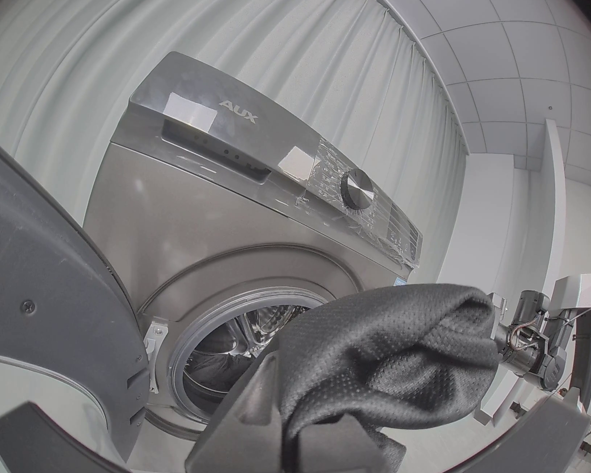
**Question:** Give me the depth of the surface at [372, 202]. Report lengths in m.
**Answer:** 0.301 m

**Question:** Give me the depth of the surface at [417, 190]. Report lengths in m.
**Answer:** 1.388 m

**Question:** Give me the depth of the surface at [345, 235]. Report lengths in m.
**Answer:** 0.281 m

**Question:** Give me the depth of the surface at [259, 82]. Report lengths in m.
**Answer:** 0.667 m

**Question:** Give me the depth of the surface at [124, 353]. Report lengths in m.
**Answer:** 0.103 m

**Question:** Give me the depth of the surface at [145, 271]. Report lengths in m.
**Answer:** 0.162 m

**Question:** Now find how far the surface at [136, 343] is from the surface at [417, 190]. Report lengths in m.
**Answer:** 1.771 m

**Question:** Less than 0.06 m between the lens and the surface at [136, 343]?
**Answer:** no

